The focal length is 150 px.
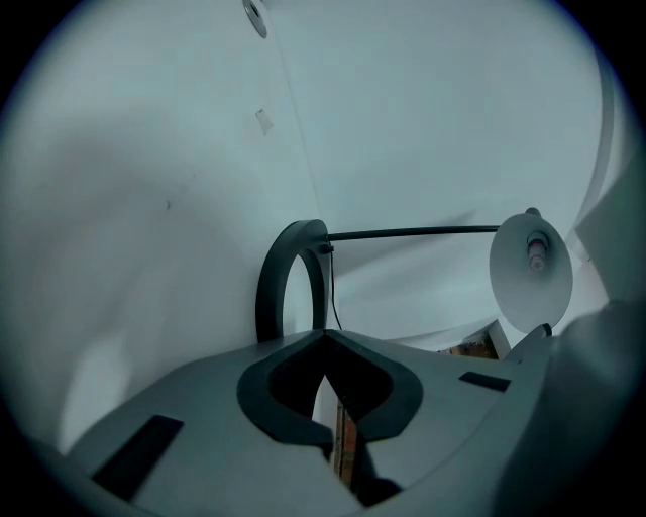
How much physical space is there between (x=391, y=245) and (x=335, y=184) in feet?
0.662

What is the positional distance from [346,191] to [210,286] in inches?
11.47

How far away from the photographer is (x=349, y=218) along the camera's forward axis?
1.079 feet

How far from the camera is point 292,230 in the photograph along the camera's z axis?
0.144m

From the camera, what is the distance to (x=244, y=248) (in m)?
0.091

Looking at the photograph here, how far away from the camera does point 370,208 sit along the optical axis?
1.015 feet

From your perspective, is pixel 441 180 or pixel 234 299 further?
pixel 441 180

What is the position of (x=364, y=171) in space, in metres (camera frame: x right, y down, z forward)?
(0.084, -0.162, 0.265)

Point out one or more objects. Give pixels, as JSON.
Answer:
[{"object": "bulb", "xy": [531, 266]}]

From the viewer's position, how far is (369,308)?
0.472 metres

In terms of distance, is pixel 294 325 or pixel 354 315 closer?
pixel 294 325

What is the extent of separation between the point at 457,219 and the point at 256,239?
435 mm

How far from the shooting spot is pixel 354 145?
9.37 inches

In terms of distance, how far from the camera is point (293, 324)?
148 mm

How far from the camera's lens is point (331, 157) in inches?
10.03

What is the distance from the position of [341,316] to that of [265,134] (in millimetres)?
487

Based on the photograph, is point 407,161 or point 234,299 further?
point 407,161

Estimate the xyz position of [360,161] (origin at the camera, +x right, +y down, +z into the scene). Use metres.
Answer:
(0.075, -0.177, 0.254)
